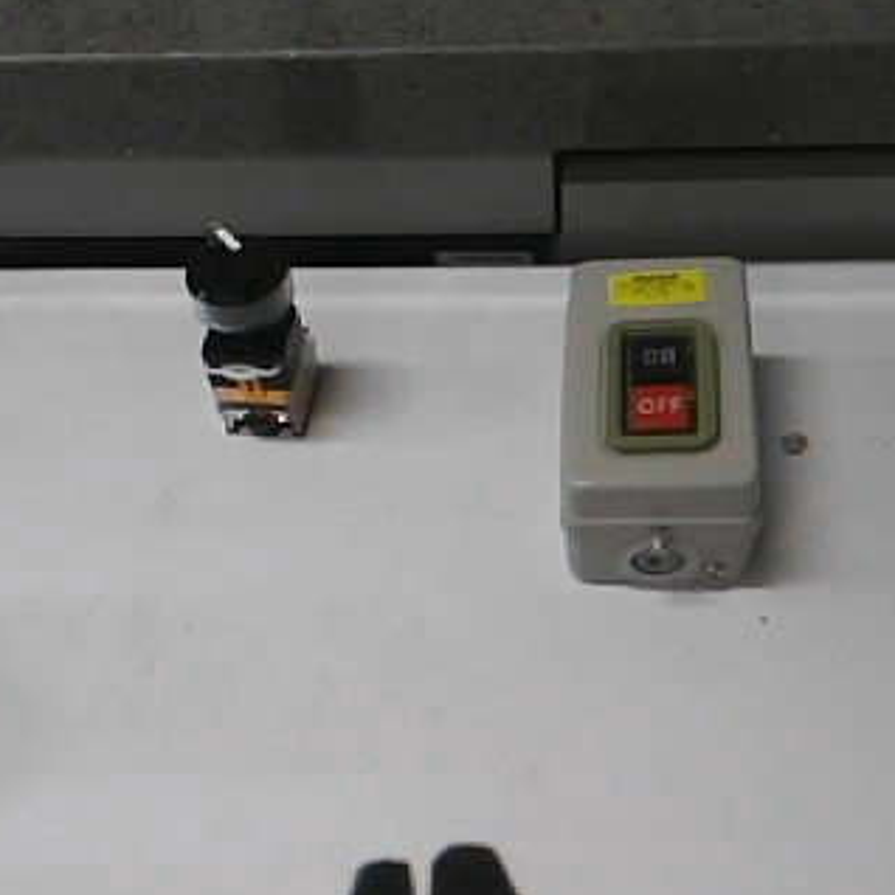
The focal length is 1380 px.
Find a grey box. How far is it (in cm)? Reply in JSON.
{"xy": [659, 474], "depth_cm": 40.1}
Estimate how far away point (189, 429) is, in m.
0.50
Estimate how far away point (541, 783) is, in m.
0.40
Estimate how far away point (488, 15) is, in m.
0.47
